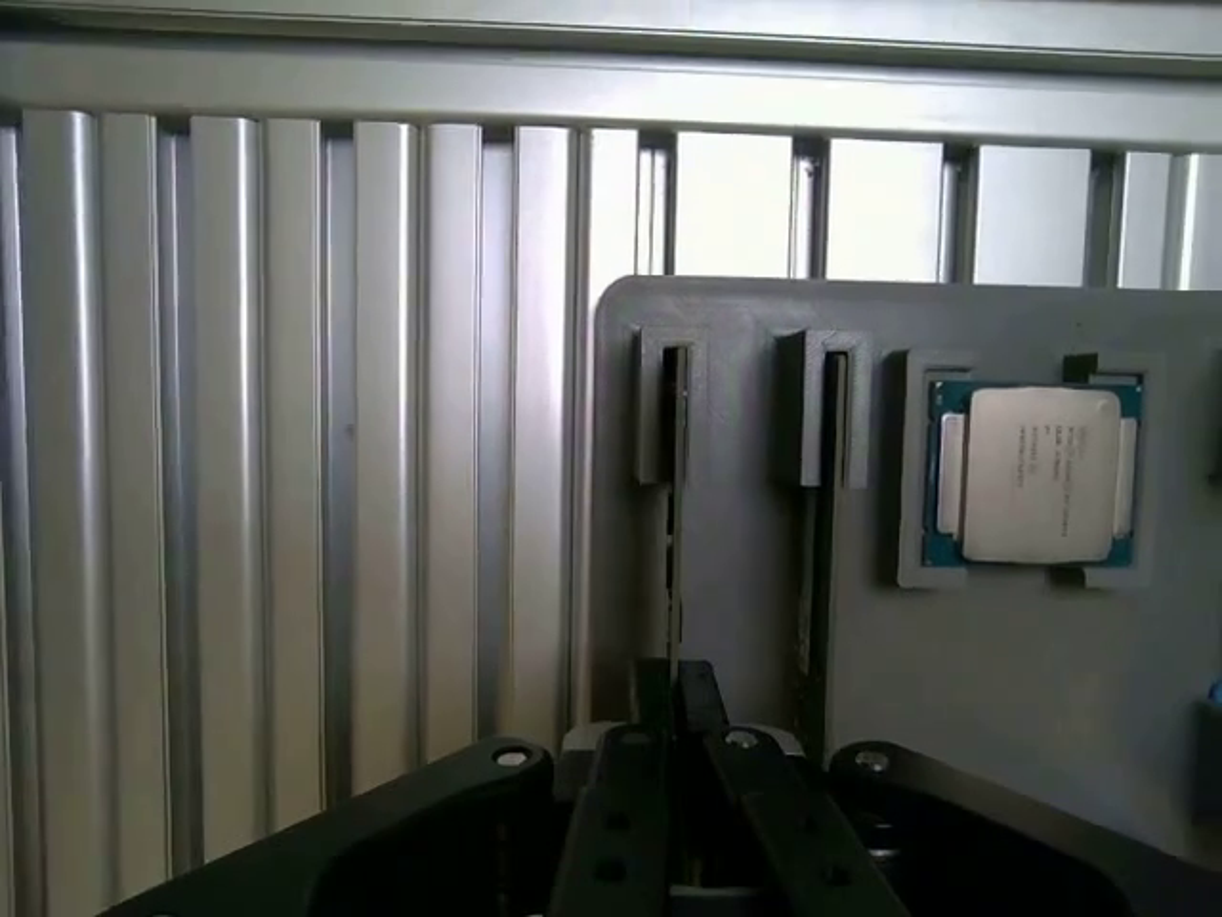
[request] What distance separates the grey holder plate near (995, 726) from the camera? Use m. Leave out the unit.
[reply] 0.196
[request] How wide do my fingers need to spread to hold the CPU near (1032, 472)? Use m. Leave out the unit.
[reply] 0.052
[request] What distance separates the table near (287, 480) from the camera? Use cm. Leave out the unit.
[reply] 19.2
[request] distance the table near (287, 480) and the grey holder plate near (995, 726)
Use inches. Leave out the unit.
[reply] 7.7
